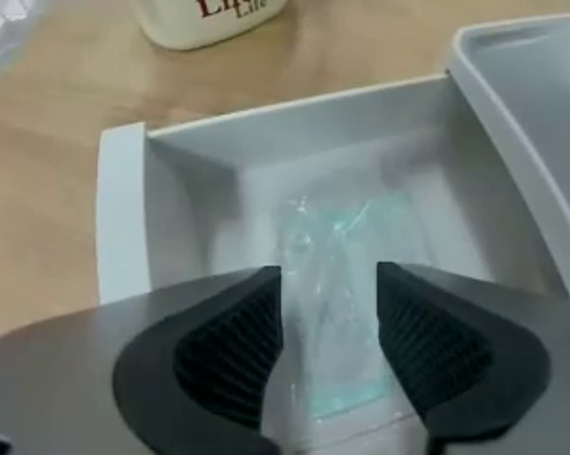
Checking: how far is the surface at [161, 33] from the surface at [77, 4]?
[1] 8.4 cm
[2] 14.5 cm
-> [2]
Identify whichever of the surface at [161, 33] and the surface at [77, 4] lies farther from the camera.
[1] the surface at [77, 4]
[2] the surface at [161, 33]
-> [1]
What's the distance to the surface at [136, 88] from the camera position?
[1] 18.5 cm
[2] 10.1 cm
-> [1]
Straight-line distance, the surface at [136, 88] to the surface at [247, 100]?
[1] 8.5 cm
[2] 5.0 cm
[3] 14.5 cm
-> [1]
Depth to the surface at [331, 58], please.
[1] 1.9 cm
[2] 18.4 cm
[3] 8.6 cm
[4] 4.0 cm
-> [2]
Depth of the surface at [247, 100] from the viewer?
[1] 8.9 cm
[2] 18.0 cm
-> [2]
